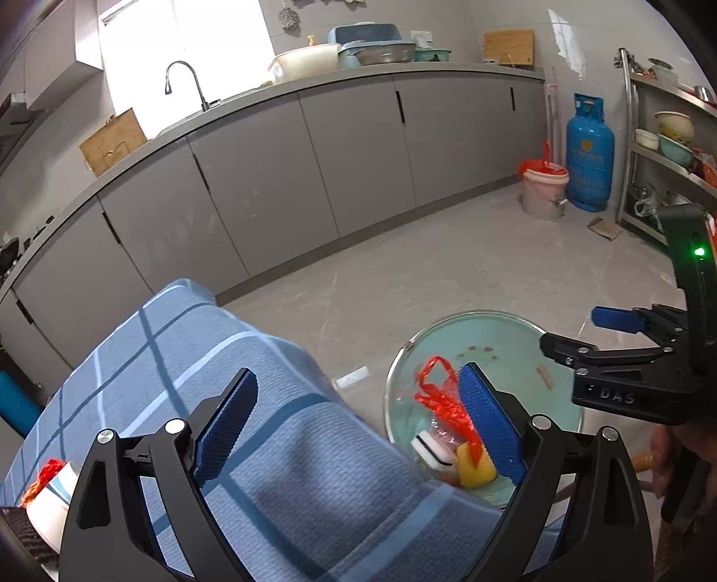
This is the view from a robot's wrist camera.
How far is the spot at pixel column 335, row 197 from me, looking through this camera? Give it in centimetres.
It's about 108.5 centimetres away.
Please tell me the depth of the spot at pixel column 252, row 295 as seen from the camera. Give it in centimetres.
Close to 115.3 centimetres.
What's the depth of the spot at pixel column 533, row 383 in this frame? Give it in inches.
The camera is 11.4 inches from the spot at pixel column 533, row 383.
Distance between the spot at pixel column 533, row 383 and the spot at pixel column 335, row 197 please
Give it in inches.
The distance is about 39.2 inches.
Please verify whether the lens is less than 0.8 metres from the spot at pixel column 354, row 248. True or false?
False
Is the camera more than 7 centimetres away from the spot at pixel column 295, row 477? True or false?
True
